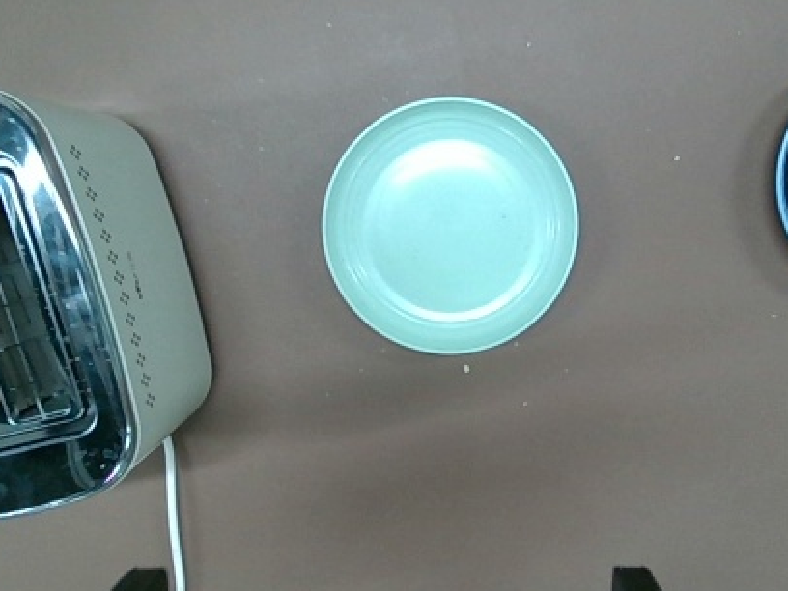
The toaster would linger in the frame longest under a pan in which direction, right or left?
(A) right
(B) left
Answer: (B) left
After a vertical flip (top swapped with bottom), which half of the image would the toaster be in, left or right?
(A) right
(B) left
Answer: (B) left
